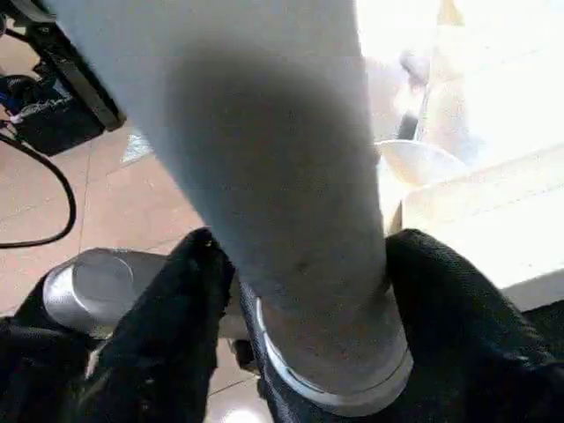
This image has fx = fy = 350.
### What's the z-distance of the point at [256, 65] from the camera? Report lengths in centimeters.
4.8cm.

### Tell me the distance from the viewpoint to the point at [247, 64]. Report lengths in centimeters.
4.8cm.

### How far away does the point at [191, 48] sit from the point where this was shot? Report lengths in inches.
1.8in.

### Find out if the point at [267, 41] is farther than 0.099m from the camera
No.

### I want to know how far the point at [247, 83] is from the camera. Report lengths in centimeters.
4.9cm.

